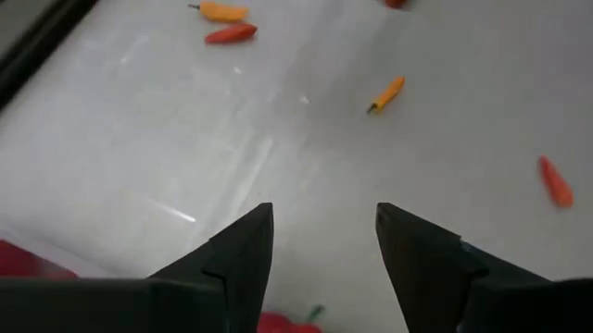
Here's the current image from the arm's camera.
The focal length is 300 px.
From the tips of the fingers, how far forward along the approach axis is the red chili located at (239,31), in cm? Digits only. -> 27.3
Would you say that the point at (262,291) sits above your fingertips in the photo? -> no
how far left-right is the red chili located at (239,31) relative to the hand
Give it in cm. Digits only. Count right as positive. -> -7.8
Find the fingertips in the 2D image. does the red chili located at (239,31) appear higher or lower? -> higher
